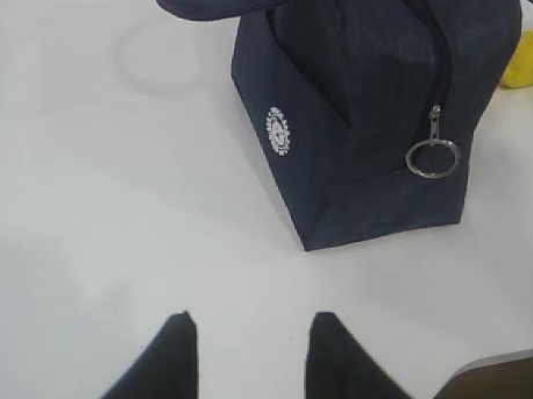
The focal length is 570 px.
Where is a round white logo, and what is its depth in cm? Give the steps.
Position in the image: (278, 132)
Endpoints: (270, 109), (285, 154)
Apparent size = sqrt((285 - 270)^2 + (154 - 109)^2) = 47 px
True size ≈ 3.4 cm
Depth = focal length * true size / apparent size = 570 * 3.4 / 47 = 41.2 cm
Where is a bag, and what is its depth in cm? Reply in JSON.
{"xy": [376, 47], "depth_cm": 28.6}
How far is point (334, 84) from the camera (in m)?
0.310
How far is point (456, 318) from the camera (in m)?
0.378
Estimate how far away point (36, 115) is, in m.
0.500
